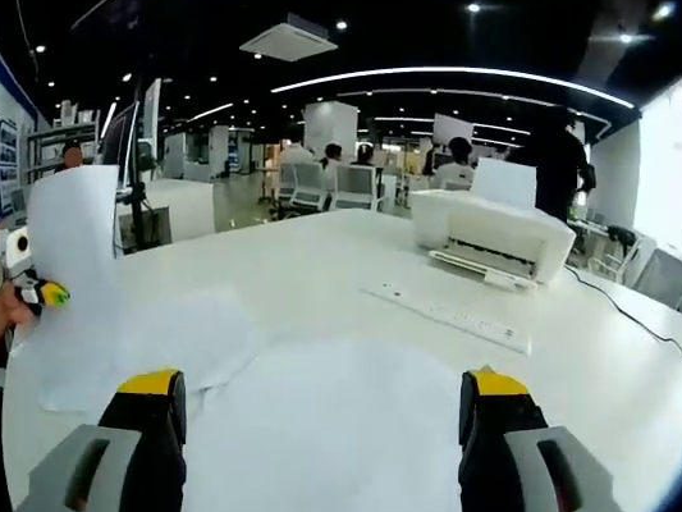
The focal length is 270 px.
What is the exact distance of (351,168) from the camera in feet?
8.566

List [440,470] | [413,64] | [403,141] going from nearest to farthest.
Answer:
[440,470]
[413,64]
[403,141]

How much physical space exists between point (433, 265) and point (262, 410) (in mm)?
474

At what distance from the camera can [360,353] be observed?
0.959ft

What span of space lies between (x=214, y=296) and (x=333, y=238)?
0.382 meters

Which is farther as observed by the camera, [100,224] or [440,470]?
[100,224]

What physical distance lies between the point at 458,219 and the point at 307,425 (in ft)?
1.872

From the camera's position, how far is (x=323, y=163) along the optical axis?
312.3 centimetres

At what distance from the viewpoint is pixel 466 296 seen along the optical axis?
44.5 centimetres

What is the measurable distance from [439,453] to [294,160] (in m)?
3.470

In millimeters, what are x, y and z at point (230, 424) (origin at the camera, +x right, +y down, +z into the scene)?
(-90, 143, 181)

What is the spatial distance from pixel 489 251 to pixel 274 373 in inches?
23.23

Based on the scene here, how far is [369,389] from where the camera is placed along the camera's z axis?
9.41 inches

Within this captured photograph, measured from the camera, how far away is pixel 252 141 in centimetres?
481.2

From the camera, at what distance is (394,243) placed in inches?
27.65

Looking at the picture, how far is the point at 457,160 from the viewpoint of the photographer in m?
2.304

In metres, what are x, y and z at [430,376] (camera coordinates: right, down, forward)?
(0.097, 0.129, 0.257)

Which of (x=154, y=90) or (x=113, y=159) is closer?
(x=113, y=159)

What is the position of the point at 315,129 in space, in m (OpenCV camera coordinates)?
(-0.517, -2.703, 5.317)

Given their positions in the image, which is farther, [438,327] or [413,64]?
[413,64]

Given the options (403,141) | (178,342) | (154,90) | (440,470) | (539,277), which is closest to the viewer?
(440,470)

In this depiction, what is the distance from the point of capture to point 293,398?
8.70 inches

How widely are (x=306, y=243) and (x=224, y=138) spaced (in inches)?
202.16
